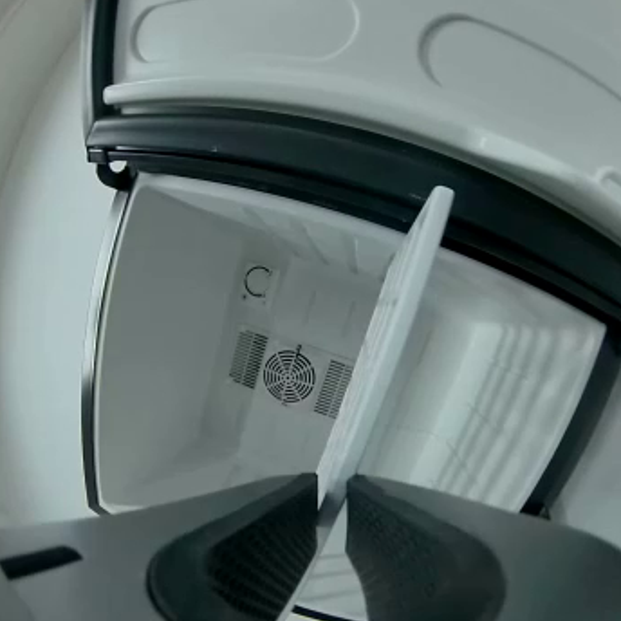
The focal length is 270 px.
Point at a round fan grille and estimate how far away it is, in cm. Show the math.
Location: (289, 372)
Edges: (289, 351), (289, 403)
Apparent size = 403 - 351 = 52 px
Actual size: about 8.4 cm
Distance from the camera = focal length * actual size / apparent size = 270 * 8.4 / 52 = 43.6 cm
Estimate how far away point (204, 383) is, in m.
0.42
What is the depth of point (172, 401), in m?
0.35
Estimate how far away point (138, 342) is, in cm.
26.3
